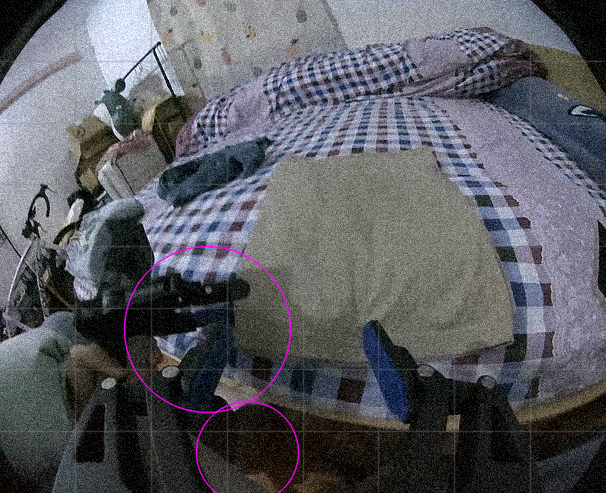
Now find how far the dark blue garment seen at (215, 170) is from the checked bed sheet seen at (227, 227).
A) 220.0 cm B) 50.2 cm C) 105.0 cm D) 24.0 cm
D
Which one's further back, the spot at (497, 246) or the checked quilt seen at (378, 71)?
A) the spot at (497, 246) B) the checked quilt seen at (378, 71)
B
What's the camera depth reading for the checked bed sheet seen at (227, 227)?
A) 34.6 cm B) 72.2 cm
A
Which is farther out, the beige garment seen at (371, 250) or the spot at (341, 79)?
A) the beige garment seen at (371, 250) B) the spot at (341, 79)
B
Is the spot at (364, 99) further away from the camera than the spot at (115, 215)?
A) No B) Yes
B
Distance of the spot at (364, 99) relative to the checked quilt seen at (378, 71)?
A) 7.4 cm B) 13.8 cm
B
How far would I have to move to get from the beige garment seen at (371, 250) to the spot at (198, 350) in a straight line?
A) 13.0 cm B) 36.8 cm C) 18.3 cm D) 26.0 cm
C
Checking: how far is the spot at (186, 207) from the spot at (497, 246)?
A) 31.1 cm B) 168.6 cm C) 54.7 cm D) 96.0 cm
C
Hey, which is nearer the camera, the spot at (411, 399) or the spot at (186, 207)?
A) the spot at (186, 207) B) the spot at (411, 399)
B
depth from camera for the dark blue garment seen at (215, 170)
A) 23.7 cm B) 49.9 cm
B
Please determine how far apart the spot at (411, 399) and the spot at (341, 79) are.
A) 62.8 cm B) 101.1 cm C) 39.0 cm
B
